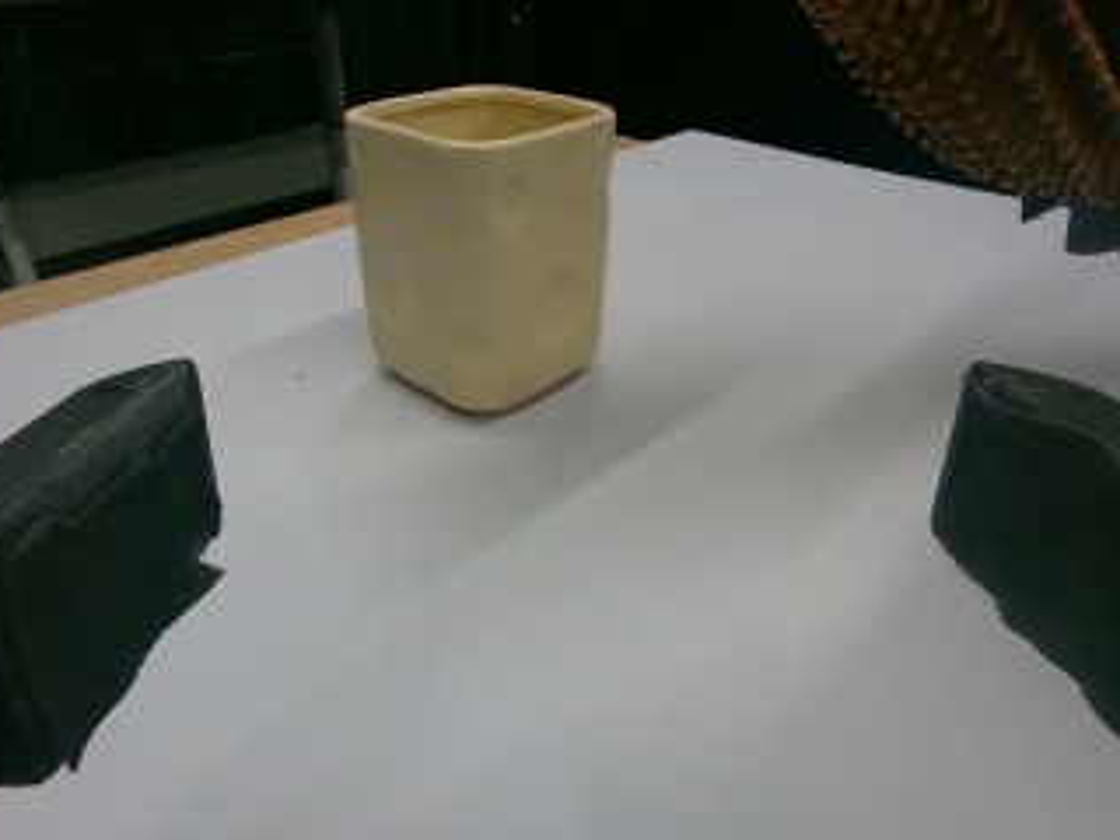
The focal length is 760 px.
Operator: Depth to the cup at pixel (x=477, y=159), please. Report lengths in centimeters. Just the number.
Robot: 24.6
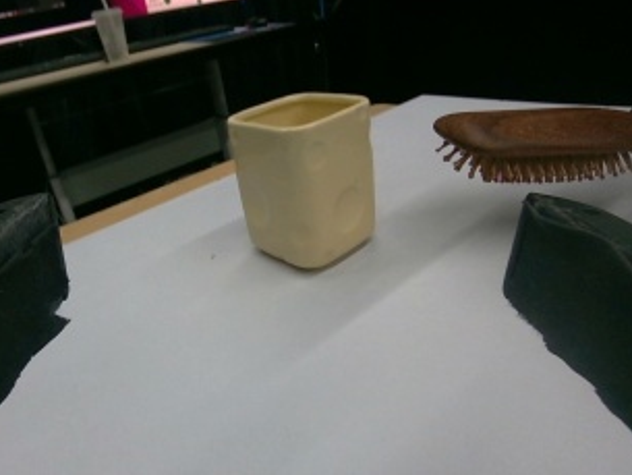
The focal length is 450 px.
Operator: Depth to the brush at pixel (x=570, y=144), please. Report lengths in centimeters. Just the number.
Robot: 29.4
